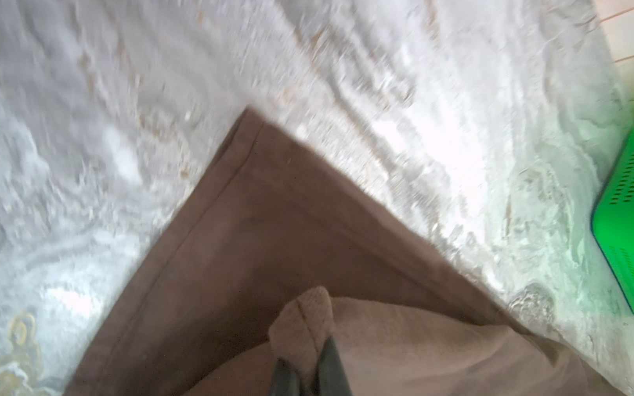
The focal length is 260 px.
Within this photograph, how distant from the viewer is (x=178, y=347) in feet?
0.556

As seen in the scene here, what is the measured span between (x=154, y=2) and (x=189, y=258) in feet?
0.470

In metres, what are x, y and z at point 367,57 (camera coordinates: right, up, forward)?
(0.040, 0.104, 0.211)

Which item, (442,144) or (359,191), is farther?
(442,144)

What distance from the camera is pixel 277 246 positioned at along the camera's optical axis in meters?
0.193

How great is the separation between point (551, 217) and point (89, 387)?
484 millimetres

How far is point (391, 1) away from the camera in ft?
0.708

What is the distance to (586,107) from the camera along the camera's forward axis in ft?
1.177

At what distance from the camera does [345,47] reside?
20.2cm

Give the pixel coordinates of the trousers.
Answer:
(264, 239)

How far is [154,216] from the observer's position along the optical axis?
15.7 cm

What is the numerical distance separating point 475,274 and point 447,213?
82 mm

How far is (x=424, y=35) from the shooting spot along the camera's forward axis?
0.234 meters

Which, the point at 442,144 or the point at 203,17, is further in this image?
the point at 442,144

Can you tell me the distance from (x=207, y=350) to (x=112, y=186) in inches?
4.59

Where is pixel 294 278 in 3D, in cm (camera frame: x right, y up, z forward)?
(-1.8, -5.8, 20.1)

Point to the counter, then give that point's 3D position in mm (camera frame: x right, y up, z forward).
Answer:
[101, 76], at (-119, 63, 140)

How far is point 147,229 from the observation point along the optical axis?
0.156 m

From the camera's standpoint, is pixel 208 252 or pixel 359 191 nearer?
pixel 208 252
